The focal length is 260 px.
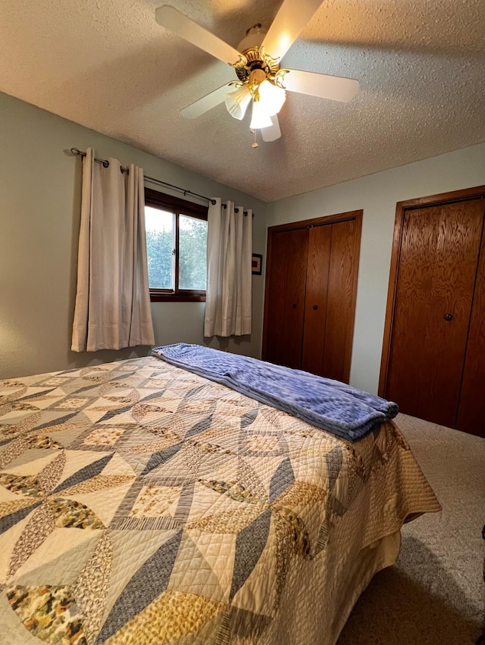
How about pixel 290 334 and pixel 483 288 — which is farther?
pixel 290 334

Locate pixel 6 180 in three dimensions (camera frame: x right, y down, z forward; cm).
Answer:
(-166, -100, 185)

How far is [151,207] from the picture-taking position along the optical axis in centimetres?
266

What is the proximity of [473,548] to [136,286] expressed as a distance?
2.81 metres

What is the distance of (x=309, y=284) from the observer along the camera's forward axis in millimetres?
3340

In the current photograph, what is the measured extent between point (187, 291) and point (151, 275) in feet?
1.45

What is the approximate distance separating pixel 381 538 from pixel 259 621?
2.57ft

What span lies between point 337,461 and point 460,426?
227cm

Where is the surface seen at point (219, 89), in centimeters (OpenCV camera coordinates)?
(-12, -123, 139)

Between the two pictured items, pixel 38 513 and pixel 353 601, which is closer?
pixel 38 513

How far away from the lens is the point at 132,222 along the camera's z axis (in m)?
2.38

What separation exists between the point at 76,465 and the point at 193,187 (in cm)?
287

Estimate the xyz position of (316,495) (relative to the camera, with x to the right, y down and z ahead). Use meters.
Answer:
(0.19, 0.44, 0.67)

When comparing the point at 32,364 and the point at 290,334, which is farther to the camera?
the point at 290,334

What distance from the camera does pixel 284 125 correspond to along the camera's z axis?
1988mm

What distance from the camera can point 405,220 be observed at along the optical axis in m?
2.57

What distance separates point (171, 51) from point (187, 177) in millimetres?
1435

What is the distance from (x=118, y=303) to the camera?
2331mm

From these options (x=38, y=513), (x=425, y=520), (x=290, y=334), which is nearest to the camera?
(x=38, y=513)

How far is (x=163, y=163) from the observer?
2.63 m

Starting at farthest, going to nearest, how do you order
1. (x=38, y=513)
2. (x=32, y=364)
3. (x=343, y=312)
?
(x=343, y=312) → (x=32, y=364) → (x=38, y=513)

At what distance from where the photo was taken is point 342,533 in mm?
756

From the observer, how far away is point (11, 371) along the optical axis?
1.97 m
